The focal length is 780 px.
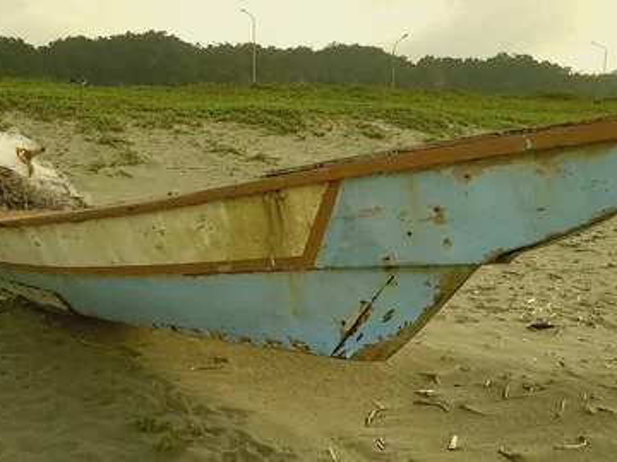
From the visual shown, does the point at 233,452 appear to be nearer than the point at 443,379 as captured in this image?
Yes

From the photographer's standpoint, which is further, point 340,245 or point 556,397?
point 556,397

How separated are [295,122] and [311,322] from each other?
13.1 meters

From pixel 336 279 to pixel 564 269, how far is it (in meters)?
4.48

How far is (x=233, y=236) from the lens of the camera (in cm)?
350

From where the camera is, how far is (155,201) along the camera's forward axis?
3.64 meters

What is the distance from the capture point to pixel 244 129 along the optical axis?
15511 millimetres

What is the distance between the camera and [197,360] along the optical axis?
469 cm

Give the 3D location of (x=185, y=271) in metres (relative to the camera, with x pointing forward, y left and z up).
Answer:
(3.68, 0.58, -0.19)

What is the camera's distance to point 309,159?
14487mm

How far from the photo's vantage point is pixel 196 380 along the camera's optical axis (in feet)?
14.4

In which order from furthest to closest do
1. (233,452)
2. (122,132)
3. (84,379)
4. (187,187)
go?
(122,132) → (187,187) → (84,379) → (233,452)

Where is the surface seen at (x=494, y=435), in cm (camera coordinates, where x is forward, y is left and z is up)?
(385, -89, -99)

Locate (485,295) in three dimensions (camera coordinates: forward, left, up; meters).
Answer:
(6.40, -1.42, -0.51)

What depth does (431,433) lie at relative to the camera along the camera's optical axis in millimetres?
3872

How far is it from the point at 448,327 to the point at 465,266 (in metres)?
2.32

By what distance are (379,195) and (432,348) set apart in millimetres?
1981

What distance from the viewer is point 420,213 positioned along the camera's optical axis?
3.19 meters

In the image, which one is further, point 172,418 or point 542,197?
point 172,418

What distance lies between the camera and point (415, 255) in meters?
3.26

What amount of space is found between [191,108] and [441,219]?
14321mm

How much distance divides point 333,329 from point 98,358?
1.73 m

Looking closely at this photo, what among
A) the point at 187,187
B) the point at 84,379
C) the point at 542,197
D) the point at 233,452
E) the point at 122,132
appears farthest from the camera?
the point at 122,132
